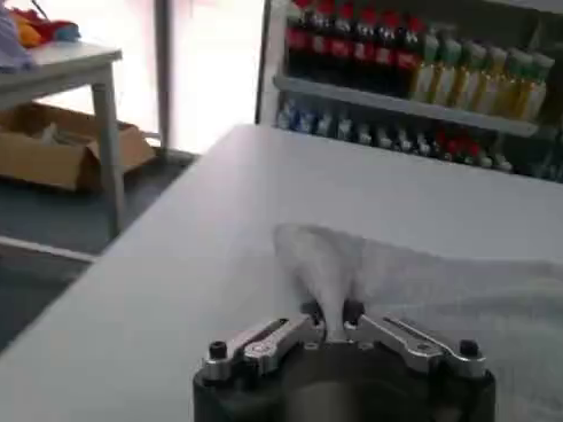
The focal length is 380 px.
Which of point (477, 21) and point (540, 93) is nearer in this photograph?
point (540, 93)

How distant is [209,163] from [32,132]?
2.03m

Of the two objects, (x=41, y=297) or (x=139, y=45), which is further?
(x=139, y=45)

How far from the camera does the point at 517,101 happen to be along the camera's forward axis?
117.9cm

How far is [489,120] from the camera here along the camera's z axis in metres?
1.19

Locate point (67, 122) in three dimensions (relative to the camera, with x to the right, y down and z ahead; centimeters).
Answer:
(-109.6, -45.5, 202.0)

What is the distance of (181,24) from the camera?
1.86 metres

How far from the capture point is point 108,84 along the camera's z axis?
0.98 meters

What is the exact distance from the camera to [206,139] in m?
2.11

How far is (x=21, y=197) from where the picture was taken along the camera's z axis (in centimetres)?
165.7

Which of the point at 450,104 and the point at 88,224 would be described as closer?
the point at 450,104

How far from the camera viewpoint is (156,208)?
0.35 meters

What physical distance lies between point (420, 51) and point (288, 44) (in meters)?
0.43

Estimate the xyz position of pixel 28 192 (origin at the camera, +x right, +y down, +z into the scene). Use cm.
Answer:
(-109.0, -8.1, 170.6)

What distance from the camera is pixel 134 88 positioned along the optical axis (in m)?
2.07

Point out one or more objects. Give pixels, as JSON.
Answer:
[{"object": "cloth", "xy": [336, 276]}]

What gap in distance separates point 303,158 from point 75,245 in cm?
124.7

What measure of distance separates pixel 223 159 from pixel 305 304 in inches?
9.94
